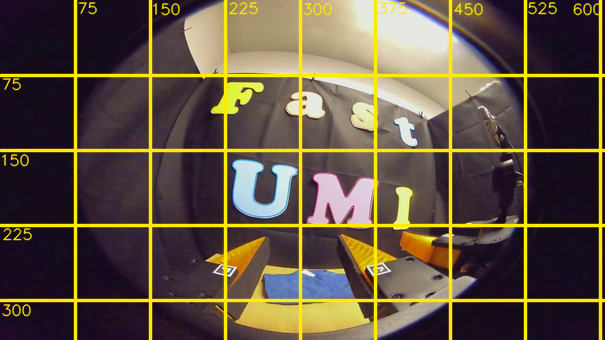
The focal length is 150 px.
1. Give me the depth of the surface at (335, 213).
I'd estimate 780 millimeters.
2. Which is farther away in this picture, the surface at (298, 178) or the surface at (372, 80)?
I think the surface at (372, 80).
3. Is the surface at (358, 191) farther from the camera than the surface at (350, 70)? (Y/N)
N
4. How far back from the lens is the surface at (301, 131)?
Roughly 871 millimeters.
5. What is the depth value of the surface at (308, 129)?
About 882 millimeters.
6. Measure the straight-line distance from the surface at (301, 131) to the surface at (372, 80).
Around 1263 millimeters, point to point.
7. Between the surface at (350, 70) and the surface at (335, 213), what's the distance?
Best guess: 1645 millimeters.
